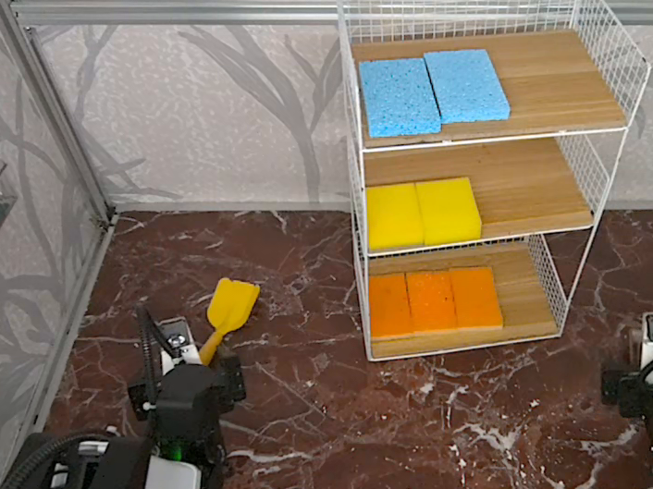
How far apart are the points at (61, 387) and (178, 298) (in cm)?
21.6
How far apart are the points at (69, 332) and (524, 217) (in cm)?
76.6
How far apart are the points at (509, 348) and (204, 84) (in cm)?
63.5
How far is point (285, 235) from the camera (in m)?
1.20
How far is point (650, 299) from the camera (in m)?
1.11
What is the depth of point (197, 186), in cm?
124.5
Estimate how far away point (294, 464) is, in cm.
92.9
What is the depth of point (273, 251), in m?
1.18
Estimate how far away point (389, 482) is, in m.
0.91
